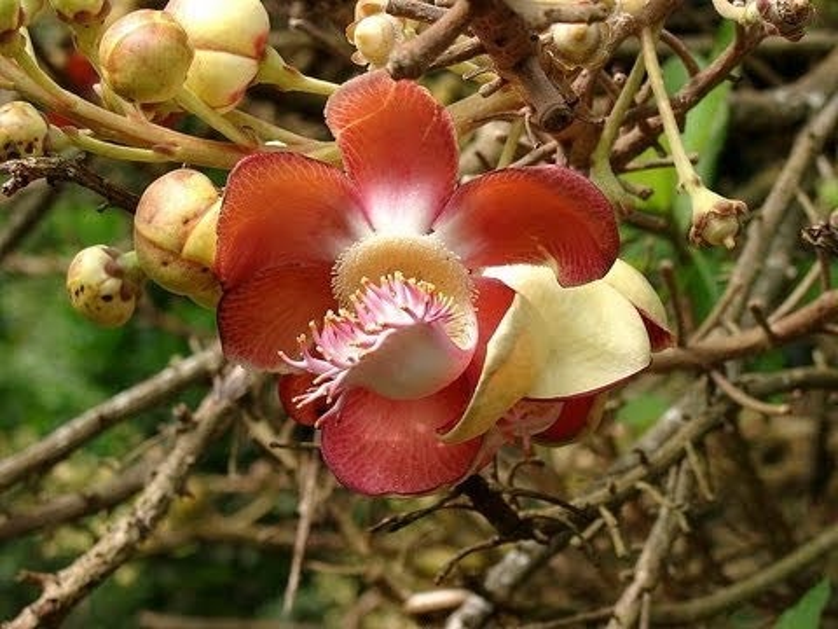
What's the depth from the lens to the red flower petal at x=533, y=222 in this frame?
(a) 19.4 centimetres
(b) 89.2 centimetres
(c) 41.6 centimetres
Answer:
c
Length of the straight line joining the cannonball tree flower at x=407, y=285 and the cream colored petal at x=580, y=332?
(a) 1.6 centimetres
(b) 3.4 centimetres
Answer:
b
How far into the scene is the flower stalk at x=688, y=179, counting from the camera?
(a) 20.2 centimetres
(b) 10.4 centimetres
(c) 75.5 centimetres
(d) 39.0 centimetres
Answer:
d
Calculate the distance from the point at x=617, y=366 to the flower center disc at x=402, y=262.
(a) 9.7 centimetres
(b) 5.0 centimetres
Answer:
b
